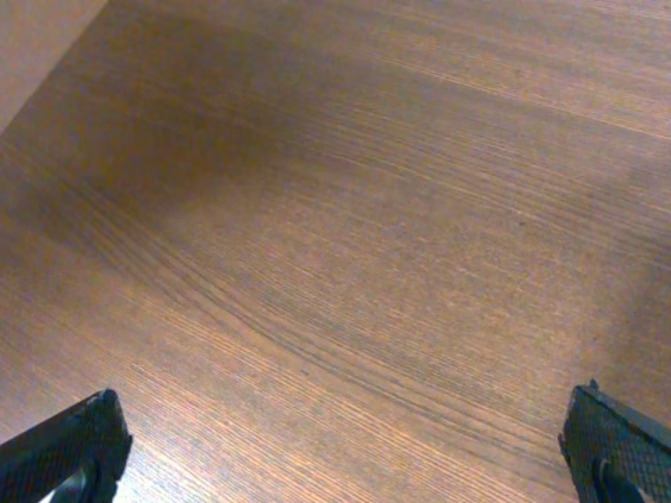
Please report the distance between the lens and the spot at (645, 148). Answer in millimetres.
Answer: Approximately 344mm.
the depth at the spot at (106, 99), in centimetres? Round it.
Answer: I'd say 49cm.
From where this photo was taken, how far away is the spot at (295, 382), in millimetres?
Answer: Maybe 331mm.
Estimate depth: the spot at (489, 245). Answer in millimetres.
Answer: I'd estimate 341mm.
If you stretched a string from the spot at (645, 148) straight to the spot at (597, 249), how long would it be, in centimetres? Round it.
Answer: approx 10cm
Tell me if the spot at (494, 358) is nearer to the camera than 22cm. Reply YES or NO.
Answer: NO
